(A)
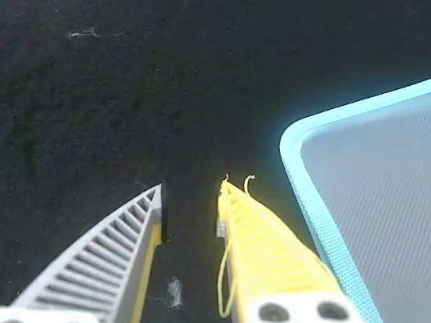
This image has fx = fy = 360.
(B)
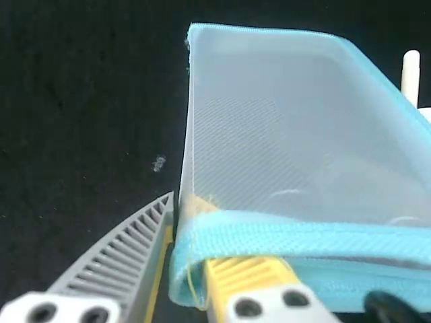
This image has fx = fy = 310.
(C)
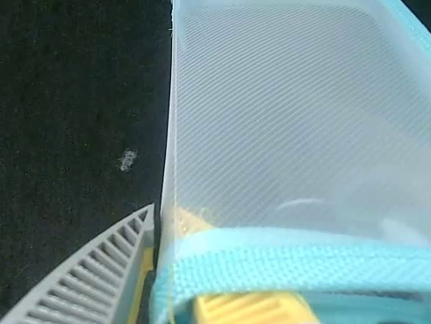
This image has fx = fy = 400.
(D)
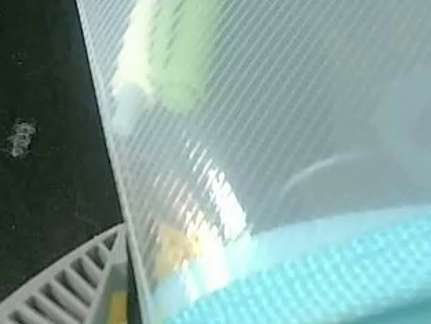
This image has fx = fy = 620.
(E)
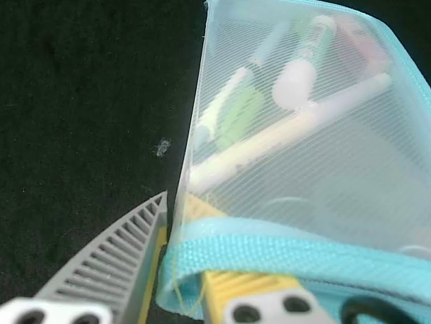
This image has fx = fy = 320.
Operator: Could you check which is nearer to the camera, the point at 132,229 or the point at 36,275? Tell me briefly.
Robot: The point at 132,229.
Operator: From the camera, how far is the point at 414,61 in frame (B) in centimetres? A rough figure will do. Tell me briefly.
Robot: It's roughly 25 cm from the lens.
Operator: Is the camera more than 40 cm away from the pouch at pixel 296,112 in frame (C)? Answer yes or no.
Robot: no
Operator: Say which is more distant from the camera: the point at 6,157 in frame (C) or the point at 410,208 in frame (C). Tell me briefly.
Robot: The more distant is the point at 6,157 in frame (C).
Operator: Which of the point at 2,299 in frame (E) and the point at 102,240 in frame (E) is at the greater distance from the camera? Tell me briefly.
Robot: The point at 2,299 in frame (E) is deeper.
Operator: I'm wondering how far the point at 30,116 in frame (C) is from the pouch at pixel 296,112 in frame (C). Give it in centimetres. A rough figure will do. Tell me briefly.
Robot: Straight line: 16 cm.
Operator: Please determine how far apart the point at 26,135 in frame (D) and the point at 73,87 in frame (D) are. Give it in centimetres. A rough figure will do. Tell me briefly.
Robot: I'd say 3 cm.
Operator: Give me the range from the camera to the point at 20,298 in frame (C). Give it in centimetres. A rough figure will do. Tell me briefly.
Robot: I'd say 25 cm.
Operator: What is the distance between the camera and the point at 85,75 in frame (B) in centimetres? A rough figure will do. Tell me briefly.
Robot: The camera is 26 cm from the point at 85,75 in frame (B).
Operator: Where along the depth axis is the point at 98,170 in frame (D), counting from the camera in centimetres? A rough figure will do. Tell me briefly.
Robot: Maybe 24 cm.
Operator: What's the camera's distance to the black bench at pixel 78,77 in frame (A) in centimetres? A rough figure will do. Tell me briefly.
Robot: It's 25 cm away.
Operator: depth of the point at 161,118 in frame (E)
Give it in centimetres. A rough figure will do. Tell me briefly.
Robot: The depth is 24 cm.
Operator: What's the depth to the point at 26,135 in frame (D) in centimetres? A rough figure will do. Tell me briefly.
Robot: The depth is 24 cm.
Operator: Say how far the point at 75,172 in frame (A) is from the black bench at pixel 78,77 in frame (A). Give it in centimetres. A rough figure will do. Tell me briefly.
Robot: roughly 7 cm
